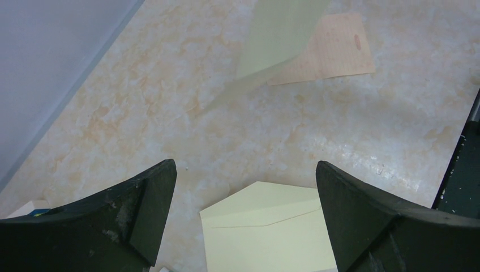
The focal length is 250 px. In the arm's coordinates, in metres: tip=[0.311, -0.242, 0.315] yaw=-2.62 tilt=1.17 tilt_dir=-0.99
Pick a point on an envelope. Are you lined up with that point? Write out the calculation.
Envelope: at (265, 234)
Where the gripper would land if it went straight down: (265, 196)
Error right in the image ≈ -0.001 m
Error up in the image ≈ -0.063 m
Image right, in the arm's axes = (cos(yaw), sin(yaw)) = (cos(-2.62), sin(-2.62)) = (-0.867, -0.498)
Image up, in the arm's axes = (-sin(yaw), cos(yaw)) = (0.498, -0.867)
Move = error right × image right + error up × image up = -0.001 × (-0.867, -0.498) + (-0.063) × (0.498, -0.867) = (-0.031, 0.055) m
Target = tip + move = (0.311, -0.242) + (-0.031, 0.055) = (0.280, -0.187) m
Length of the move = √((-0.031)² + 0.055²) = 0.063 m
Lined up (within 0.02 m)? 0.063 ≥ 0.02, so no
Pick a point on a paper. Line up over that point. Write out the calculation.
Paper: at (335, 56)
Where the gripper would land if it went straight down: (265, 196)
Error right in the image ≈ 0.144 m
Error up in the image ≈ 0.269 m
Image right, in the arm's axes = (cos(yaw), sin(yaw)) = (cos(-2.62), sin(-2.62)) = (-0.867, -0.498)
Image up, in the arm's axes = (-sin(yaw), cos(yaw)) = (0.498, -0.867)
Move = error right × image right + error up × image up = 0.144 × (-0.867, -0.498) + 0.269 × (0.498, -0.867) = (0.009, -0.305) m
Target = tip + move = (0.311, -0.242) + (0.009, -0.305) = (0.320, -0.547) m
Length of the move = √(0.009² + (-0.305)²) = 0.305 m
Lined up to begin with (within 0.02 m)? 0.305 ≥ 0.02, so no
